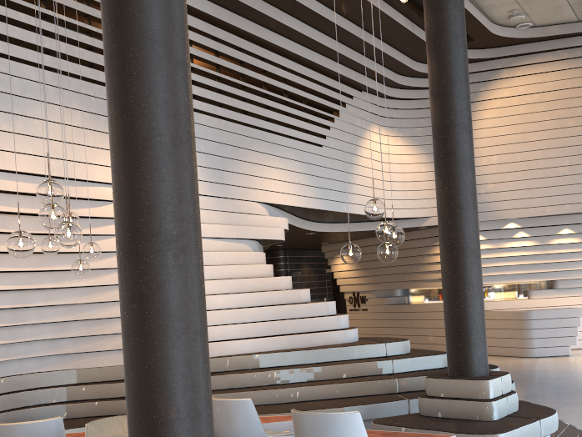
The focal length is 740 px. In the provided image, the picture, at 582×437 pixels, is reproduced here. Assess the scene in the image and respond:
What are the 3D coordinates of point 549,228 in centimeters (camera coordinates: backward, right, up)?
(-1481, 512, -22)

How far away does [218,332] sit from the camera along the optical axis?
8.46 m

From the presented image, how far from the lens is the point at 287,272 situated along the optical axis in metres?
19.9

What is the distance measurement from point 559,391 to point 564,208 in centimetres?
514

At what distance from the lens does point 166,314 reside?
3.02 meters

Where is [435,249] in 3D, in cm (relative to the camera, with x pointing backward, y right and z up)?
(-1583, 308, -68)

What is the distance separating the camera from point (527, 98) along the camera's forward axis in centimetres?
1452

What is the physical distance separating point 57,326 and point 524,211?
31.8ft

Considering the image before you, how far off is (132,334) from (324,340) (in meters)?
6.07

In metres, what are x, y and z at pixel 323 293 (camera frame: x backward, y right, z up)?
(-19.55, 0.85, -2.00)

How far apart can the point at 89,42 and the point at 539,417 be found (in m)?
5.78

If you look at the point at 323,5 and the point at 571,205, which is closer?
the point at 323,5

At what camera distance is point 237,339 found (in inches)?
344

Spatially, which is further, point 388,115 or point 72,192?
point 388,115

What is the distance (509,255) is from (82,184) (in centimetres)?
998

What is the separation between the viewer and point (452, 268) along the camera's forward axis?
6893mm

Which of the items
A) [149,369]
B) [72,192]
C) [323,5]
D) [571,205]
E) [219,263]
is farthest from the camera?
[571,205]

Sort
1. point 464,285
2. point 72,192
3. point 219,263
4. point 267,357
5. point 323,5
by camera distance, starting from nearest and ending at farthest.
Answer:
point 464,285, point 72,192, point 267,357, point 219,263, point 323,5

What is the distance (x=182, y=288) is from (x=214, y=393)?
5.07 meters

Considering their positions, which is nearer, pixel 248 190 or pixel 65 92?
pixel 65 92

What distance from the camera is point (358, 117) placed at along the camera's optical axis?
45.2 ft

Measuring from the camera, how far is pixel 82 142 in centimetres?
756

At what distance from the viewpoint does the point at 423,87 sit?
48.9 ft
